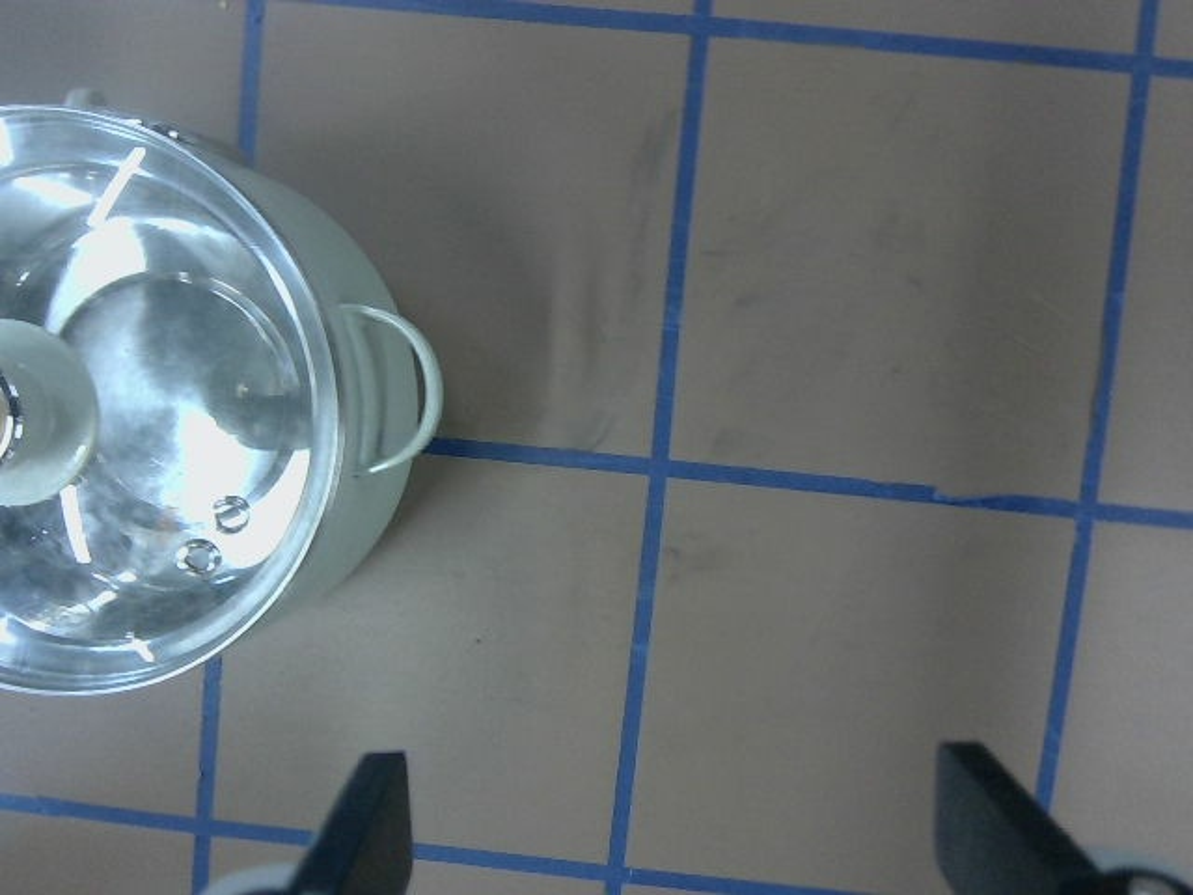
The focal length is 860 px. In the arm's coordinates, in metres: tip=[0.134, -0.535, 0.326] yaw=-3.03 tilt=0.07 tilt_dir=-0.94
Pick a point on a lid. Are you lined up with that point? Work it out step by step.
Lid: at (146, 554)
Spot straight below the gripper: (646, 534)
Gap right in the image ~ -0.252 m
Gap up in the image ~ 0.000 m
Image right, in the arm's axes = (cos(yaw), sin(yaw)) = (cos(-3.03), sin(-3.03)) = (-0.994, -0.111)
Image up, in the arm's axes = (-sin(yaw), cos(yaw)) = (0.111, -0.994)
Move = gap right * image right + gap up * image up = -0.252 * (-0.994, -0.111) + 0.000 * (0.111, -0.994) = (0.250, 0.028) m
Goal = tip + move = (0.134, -0.535) + (0.250, 0.028) = (0.384, -0.507) m
Length of the move = sqrt(0.250**2 + 0.028**2) = 0.252 m
Lined up (within 0.02 m)? 0.252 >= 0.02, so no
